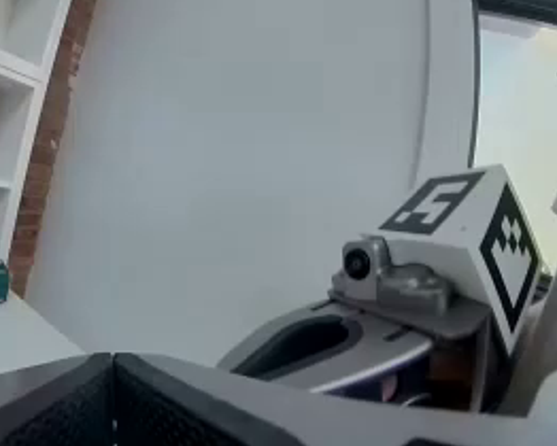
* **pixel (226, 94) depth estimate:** 805 millimeters
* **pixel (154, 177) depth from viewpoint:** 843 millimeters
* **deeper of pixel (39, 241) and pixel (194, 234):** pixel (39, 241)
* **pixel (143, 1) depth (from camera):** 867 millimeters
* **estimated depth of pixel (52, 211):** 931 millimeters
